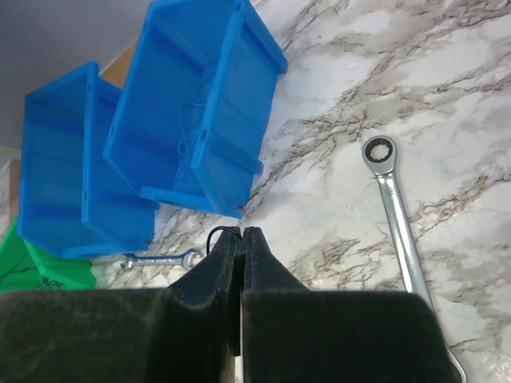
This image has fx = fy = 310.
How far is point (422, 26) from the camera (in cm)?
32.6
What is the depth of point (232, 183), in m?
0.34
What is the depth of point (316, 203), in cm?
34.0
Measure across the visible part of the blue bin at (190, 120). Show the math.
Actual size ≈ 17.4 cm
Edge pixels: (126, 82), (268, 116)
Apparent size = √((268 - 126)² + (116 - 82)²) = 146 px
